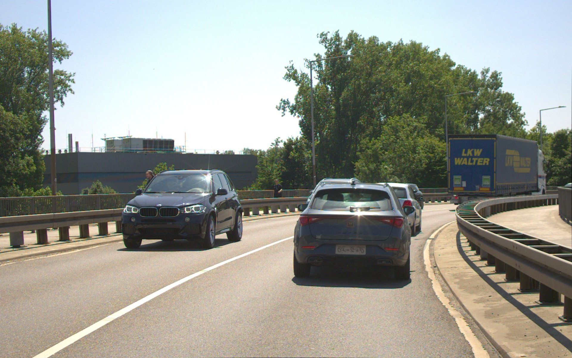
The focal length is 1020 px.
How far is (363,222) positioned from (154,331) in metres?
4.77

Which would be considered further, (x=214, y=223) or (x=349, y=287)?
(x=214, y=223)

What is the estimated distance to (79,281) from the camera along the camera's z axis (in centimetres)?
1510

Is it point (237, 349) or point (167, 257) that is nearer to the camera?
point (237, 349)

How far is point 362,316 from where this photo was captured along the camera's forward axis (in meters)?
11.4

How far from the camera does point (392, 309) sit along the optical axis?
1213 cm

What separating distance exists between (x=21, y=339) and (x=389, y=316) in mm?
4122

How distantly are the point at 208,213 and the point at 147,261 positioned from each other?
12.1ft

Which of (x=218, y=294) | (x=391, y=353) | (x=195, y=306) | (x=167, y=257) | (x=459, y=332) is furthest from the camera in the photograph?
(x=167, y=257)

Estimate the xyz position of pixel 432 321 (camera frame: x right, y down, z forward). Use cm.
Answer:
(161, 157, 1104)

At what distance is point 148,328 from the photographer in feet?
33.4

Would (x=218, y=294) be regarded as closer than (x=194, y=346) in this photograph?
No

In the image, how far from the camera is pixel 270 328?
10.1m

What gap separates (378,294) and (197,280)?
291cm

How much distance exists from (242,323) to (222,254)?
10.3 metres

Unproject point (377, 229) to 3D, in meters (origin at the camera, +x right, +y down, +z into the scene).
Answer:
(1.29, 0.74, 14.06)

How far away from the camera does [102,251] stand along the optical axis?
21.4 meters

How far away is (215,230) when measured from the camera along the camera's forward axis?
22.1m

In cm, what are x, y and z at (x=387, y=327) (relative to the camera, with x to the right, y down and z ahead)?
(109, 159, 1074)

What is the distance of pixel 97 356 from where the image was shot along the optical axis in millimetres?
8466

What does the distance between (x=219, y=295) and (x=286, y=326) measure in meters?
2.99

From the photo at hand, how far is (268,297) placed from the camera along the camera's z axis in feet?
42.8

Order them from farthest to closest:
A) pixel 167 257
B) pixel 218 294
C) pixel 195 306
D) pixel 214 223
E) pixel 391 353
1. pixel 214 223
2. pixel 167 257
3. pixel 218 294
4. pixel 195 306
5. pixel 391 353
